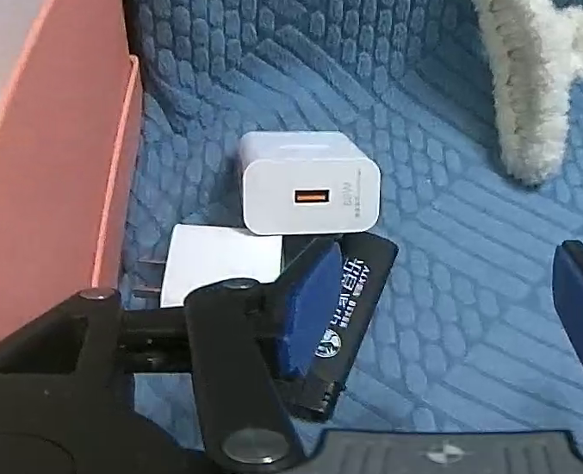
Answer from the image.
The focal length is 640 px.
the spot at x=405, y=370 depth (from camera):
24.8 cm
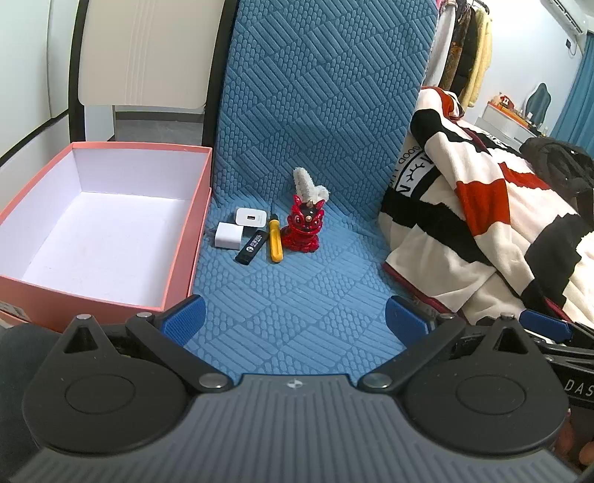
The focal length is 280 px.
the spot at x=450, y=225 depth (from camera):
41.0 cm
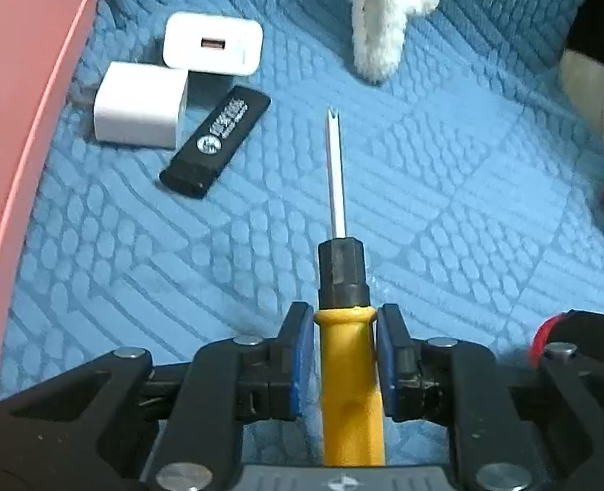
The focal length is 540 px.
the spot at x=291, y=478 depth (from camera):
6.4 cm
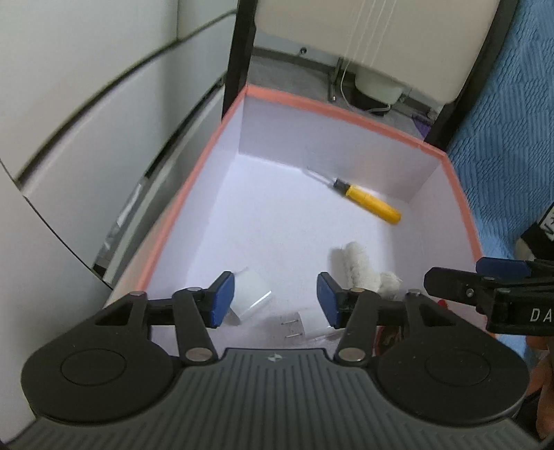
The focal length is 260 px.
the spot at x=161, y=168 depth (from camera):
55.2 cm
